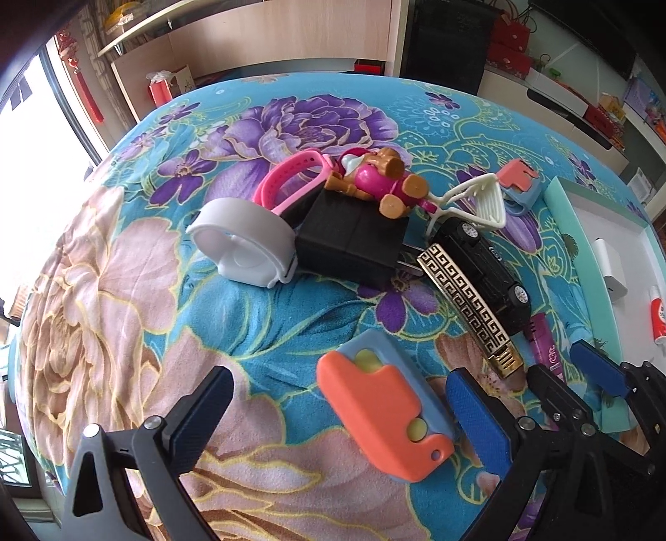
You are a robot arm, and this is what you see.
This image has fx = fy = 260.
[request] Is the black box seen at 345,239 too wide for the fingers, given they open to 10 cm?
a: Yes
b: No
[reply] b
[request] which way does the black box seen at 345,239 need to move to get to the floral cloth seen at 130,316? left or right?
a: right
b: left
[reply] b
